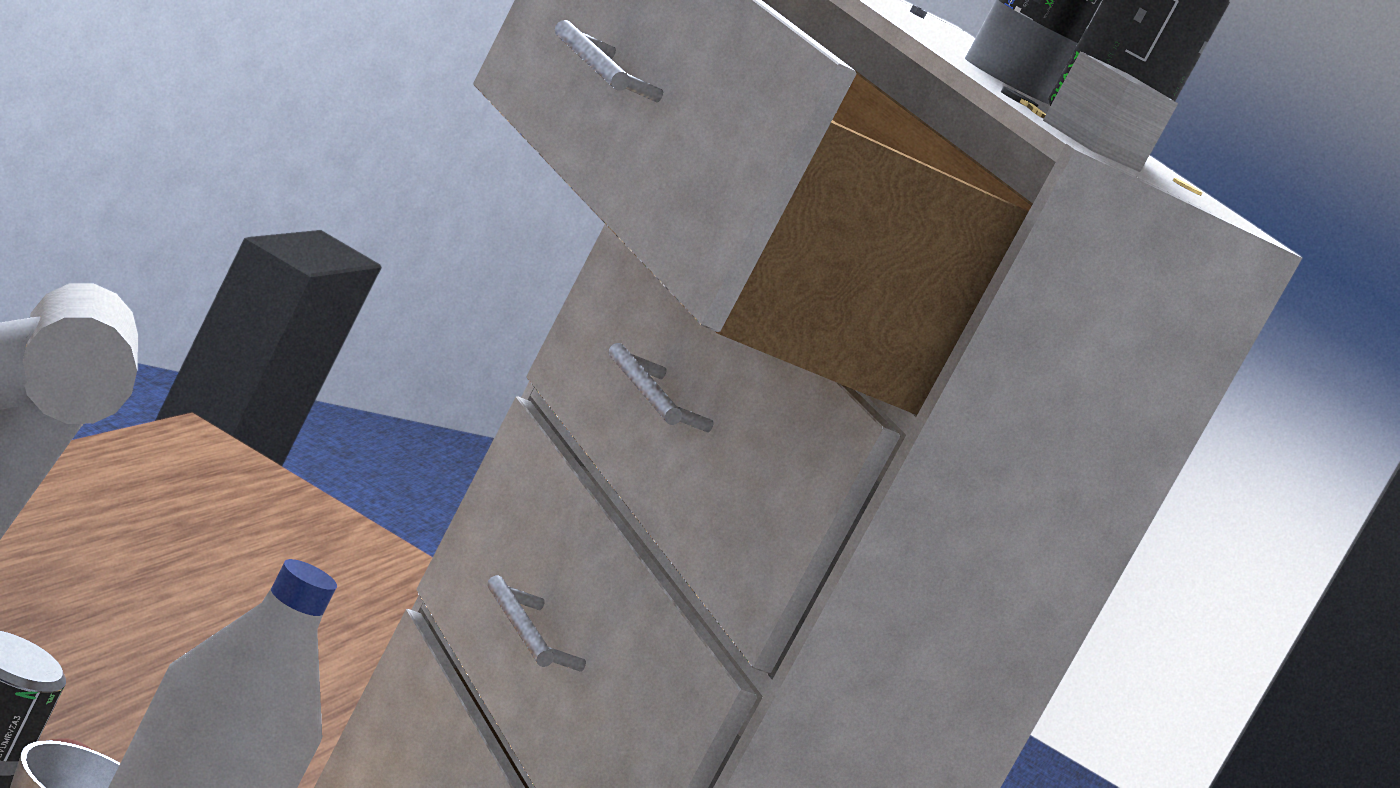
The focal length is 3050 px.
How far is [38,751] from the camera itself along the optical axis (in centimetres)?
173.4

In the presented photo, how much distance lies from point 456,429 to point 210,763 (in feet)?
15.56

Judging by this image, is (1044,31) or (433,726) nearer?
(1044,31)

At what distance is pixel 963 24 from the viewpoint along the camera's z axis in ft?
22.00

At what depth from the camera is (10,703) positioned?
1763 mm

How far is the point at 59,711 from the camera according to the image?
2.06m

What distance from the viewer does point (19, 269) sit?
17.525ft

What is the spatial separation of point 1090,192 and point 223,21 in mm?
3937

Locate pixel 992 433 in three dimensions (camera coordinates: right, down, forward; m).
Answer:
(0.158, 0.021, 1.647)

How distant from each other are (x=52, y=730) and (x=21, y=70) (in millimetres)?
3280

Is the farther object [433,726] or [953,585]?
[433,726]

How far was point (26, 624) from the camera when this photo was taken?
2173 mm

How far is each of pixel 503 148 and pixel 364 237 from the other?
0.34 metres

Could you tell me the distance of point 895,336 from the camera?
162.3 centimetres

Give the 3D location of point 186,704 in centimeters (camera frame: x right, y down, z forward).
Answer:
(-26.1, 15.8, 154.8)

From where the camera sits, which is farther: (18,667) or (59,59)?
(59,59)

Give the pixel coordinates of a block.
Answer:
[1110, 112]

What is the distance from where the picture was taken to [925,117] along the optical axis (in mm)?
2058
